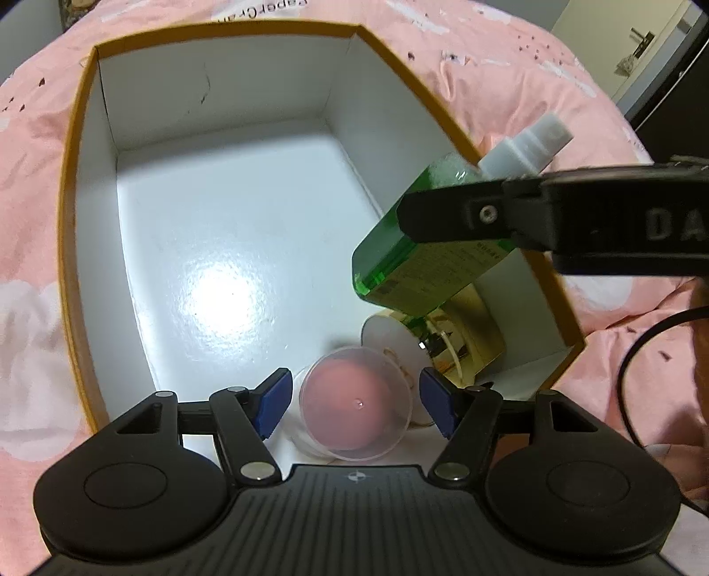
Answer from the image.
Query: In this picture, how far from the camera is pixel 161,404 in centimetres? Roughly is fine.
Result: 8 cm.
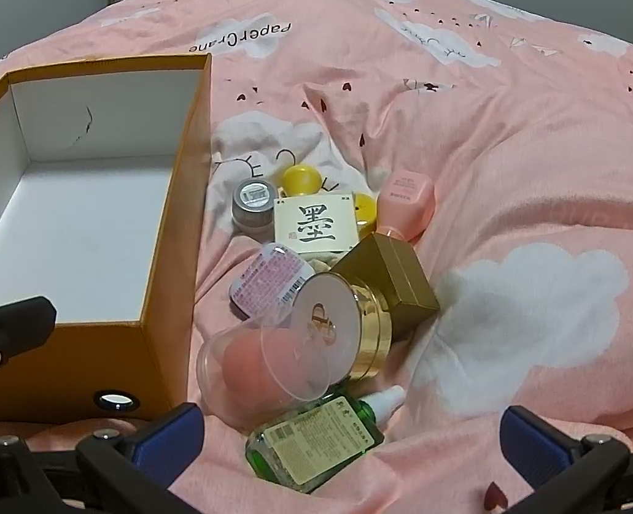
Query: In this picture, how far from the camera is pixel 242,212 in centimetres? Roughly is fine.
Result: 39 cm.
